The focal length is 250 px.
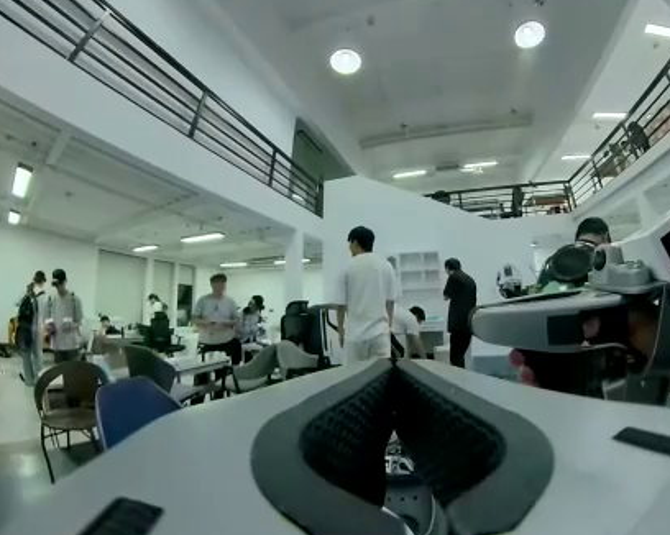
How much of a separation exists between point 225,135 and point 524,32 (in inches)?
202.07

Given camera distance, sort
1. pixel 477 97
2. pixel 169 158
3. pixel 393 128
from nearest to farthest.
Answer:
pixel 169 158, pixel 477 97, pixel 393 128

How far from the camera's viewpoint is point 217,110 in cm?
315.0

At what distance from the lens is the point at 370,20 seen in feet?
11.229

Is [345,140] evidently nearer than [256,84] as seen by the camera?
No

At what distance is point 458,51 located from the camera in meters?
3.707

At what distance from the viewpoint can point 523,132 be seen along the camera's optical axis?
5743 mm

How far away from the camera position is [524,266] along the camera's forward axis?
3.786 meters

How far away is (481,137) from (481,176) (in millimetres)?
2143

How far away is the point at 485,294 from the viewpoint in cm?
397.2

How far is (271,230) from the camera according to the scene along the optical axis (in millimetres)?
5582

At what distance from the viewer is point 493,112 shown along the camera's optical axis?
5.289 metres

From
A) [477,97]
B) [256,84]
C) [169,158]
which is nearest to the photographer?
[169,158]

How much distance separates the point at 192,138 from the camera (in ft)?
9.061

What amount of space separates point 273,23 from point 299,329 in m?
5.314

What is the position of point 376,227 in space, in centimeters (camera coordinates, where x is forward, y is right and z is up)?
(496.0, 84.0, 82.1)

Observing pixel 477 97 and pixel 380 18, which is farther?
pixel 477 97

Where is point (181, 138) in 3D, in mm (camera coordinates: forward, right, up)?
(2475, -1800, 1379)

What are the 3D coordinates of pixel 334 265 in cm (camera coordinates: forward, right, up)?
(523.0, -2.2, 4.9)

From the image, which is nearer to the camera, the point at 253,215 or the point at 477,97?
the point at 253,215

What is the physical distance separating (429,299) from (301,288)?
2.372 meters

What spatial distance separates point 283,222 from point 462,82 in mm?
5411

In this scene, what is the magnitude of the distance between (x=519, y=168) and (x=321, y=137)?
7.633 meters
